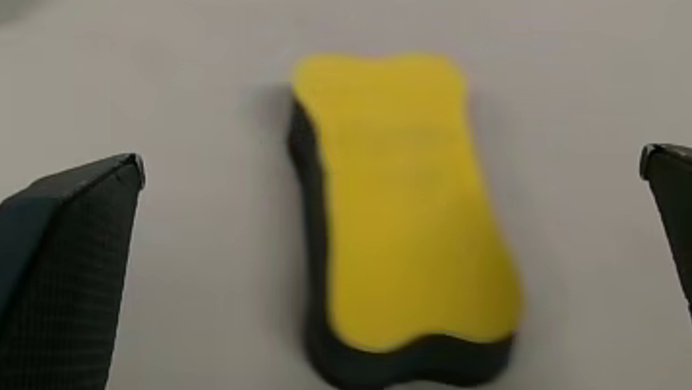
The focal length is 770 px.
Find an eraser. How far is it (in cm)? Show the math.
Pixel: (398, 218)
Endpoints: (305, 228), (493, 213)
Apparent size = √((493 − 305)² + (228 − 213)²) = 189 px
Real size ≈ 3.9 cm
Distance from the camera = focal length × real size ÷ apparent size = 770 × 3.9 ÷ 189 = 15.9 cm
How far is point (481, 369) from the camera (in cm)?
14.4
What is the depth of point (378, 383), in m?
0.143
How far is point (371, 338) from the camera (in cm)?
13.7
